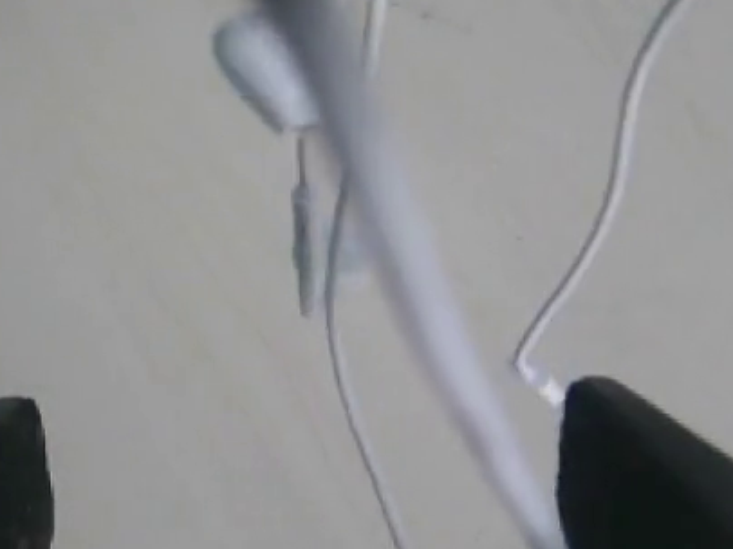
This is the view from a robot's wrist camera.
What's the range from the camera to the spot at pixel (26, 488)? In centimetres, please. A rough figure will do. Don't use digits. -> eleven centimetres
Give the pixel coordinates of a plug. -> (306, 251)
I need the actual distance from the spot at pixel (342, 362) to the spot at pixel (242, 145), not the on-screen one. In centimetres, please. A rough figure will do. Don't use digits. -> twelve centimetres
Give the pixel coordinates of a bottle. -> not in frame
